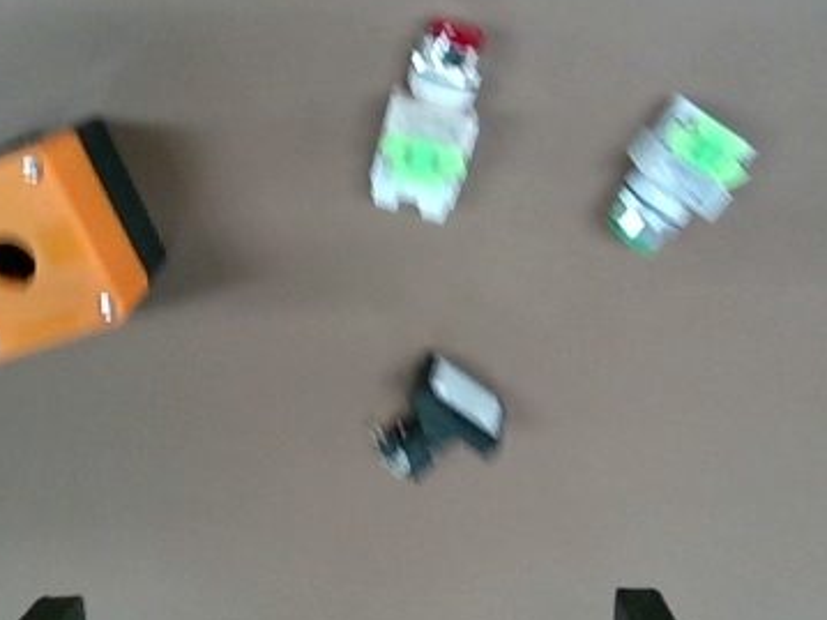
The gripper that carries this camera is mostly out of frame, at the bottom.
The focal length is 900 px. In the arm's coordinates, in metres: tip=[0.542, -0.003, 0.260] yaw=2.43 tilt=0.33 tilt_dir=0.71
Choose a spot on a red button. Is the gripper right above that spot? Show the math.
Red button: at (427, 127)
Where the gripper would land: (414, 186)
Gap right in the image ≈ 0.006 m
Gap up in the image ≈ 0.027 m
Image right, in the arm's axes = (cos(yaw), sin(yaw)) = (cos(2.43), sin(2.43)) = (-0.757, 0.653)
Image up, in the arm's axes = (-sin(yaw), cos(yaw)) = (-0.653, -0.757)
Move = gap right × image right + gap up × image up = 0.006 × (-0.757, 0.653) + 0.027 × (-0.653, -0.757) = (-0.022, -0.017) m
Goal = tip + move = (0.542, -0.003) + (-0.022, -0.017) = (0.520, -0.020) m
Length of the move = √((-0.022)² + (-0.017)²) = 0.028 m
Lined up (within 0.02 m)? 0.028 ≥ 0.02, so no
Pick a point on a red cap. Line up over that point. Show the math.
Red cap: at (457, 35)
Where the gripper would land: (414, 186)
Gap right in the image ≈ 0.018 m
Gap up in the image ≈ 0.063 m
Image right, in the arm's axes = (cos(yaw), sin(yaw)) = (cos(2.43), sin(2.43)) = (-0.757, 0.653)
Image up, in the arm's axes = (-sin(yaw), cos(yaw)) = (-0.653, -0.757)
Move = gap right × image right + gap up × image up = 0.018 × (-0.757, 0.653) + 0.063 × (-0.653, -0.757) = (-0.055, -0.036) m
Goal = tip + move = (0.542, -0.003) + (-0.055, -0.036) = (0.487, -0.039) m
Length of the move = √((-0.055)² + (-0.036)²) = 0.066 m
Lined up before the move (within 0.02 m)? 0.066 ≥ 0.02, so no
